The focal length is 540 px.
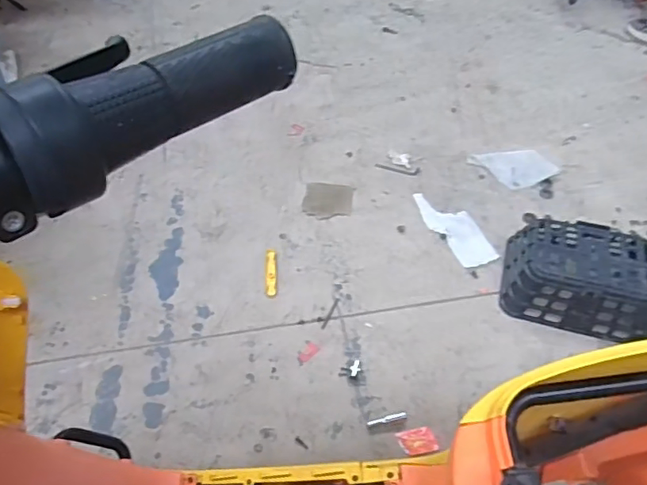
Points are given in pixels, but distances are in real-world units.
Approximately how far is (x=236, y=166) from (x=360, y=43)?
2.911ft

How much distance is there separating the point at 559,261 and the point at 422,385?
417mm

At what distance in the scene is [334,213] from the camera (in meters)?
1.45

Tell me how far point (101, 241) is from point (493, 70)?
150.2 cm

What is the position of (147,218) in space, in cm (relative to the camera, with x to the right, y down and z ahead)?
(-47.6, -6.5, 141.6)

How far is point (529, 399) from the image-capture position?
0.50 m

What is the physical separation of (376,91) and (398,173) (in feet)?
1.53

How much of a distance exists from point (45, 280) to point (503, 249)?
3.748 feet

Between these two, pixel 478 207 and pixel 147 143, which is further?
pixel 478 207

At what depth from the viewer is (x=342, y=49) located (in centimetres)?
212.2

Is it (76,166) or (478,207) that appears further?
(478,207)

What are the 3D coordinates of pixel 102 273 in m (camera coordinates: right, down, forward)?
(-0.545, 0.075, 1.274)

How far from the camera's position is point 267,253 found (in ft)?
4.40

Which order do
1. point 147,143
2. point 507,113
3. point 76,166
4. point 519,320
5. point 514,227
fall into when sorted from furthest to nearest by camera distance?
point 507,113, point 514,227, point 519,320, point 147,143, point 76,166

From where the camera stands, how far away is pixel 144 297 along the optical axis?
1227 millimetres

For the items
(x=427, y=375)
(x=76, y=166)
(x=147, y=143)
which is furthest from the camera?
(x=427, y=375)

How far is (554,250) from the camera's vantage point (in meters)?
1.24

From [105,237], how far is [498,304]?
38.54 inches

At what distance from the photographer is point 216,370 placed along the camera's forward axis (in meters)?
1.09

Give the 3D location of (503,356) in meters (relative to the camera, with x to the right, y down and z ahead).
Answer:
(0.372, 0.240, 1.157)

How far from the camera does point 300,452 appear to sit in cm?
98.5

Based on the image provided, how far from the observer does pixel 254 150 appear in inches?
65.31

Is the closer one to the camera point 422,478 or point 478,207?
point 422,478
